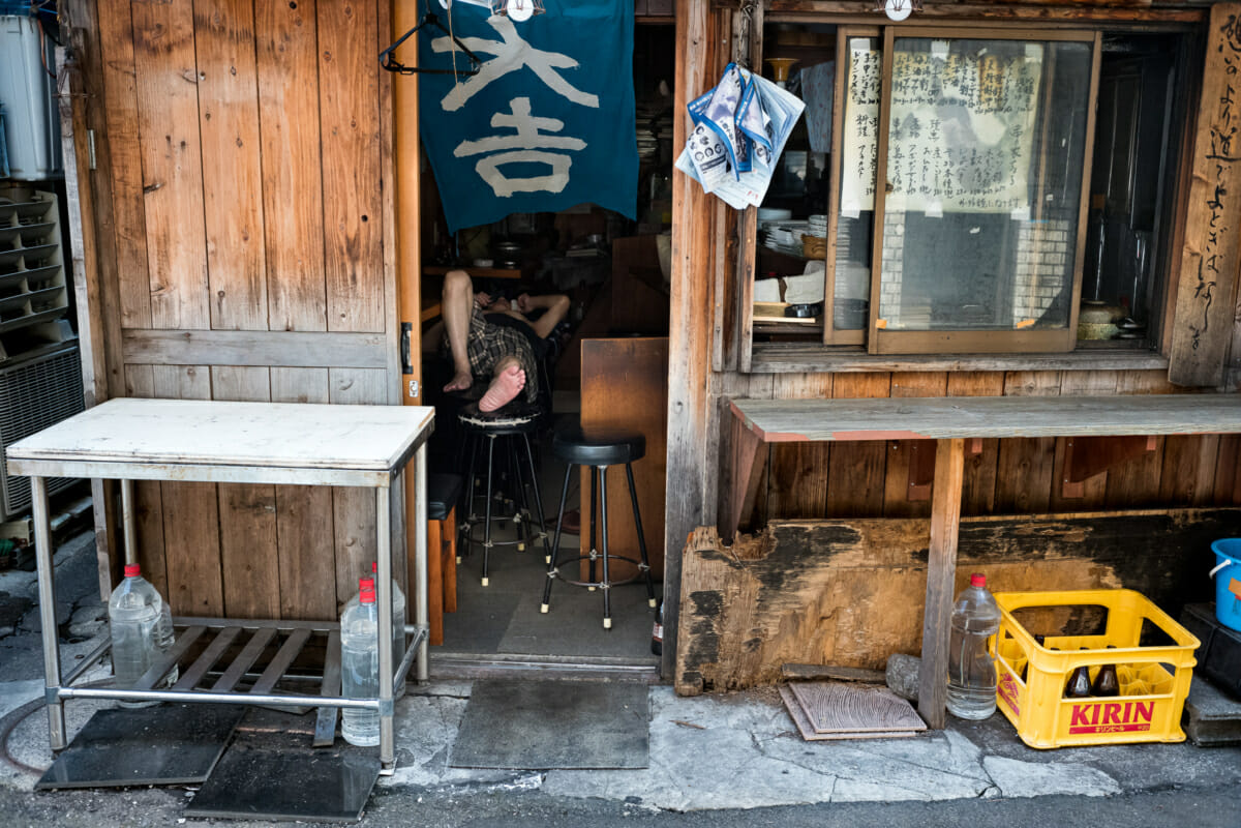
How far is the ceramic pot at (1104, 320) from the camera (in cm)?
482.4
